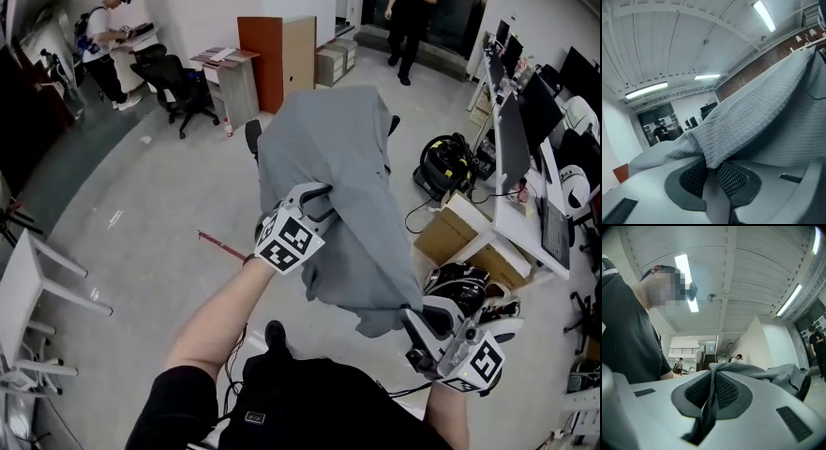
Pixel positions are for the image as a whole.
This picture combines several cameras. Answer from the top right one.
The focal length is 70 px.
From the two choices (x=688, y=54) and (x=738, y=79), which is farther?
(x=738, y=79)

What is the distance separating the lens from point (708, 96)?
510.5 cm

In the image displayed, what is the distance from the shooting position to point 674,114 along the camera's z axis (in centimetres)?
391.5

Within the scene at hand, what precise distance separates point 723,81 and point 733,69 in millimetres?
956

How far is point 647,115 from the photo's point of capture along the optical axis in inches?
123.23

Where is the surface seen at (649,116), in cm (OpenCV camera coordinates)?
(-343.5, 16.8, 317.0)

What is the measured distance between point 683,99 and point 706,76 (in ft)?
7.110

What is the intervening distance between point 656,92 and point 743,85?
4170mm

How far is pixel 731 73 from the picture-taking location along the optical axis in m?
4.011

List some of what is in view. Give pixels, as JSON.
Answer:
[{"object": "grey cloth", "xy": [715, 143]}]

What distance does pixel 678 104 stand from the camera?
13.251 feet

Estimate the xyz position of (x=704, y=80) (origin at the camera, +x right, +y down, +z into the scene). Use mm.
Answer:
(-535, -1732, 3872)

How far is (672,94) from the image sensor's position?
3682 millimetres

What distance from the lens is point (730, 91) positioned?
4.498 m

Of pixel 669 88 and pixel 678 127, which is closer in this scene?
pixel 669 88

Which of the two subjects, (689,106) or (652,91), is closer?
(652,91)

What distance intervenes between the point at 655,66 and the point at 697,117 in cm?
332.0

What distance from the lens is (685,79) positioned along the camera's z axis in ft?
8.588
